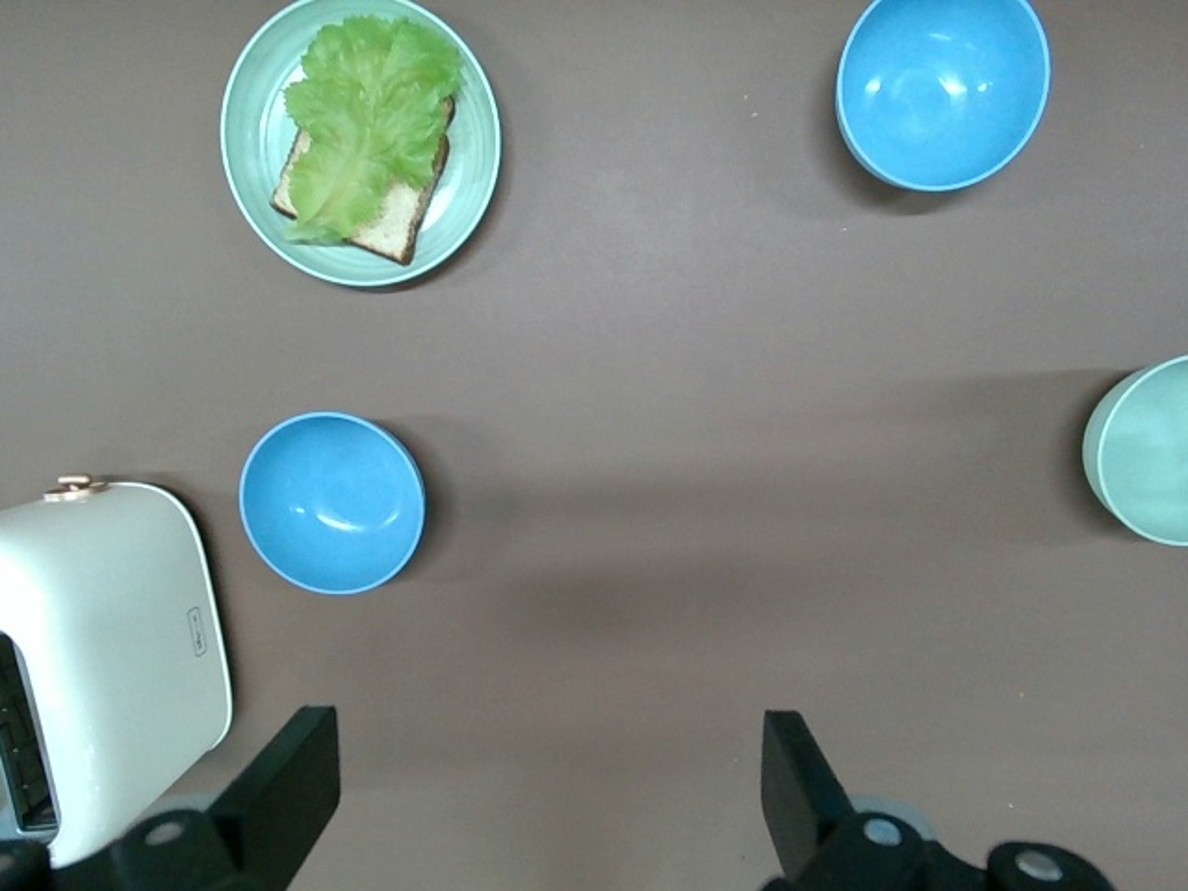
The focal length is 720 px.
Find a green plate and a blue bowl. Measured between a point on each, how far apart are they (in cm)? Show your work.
Green plate: at (257, 130), depth ≈ 51.4 cm
Blue bowl: at (942, 78), depth ≈ 49.2 cm
Gap across the image ≈ 48.4 cm
Depth gap = 51.4 − 49.2 = 2.2 cm
Distance = √(gap across the image² + depth gap²) = √(48.4² + 2.2²) = 48.4 cm
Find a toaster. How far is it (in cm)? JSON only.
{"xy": [114, 658], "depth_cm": 45.7}
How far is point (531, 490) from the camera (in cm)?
56.2
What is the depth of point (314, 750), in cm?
13.7
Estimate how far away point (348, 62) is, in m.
0.492
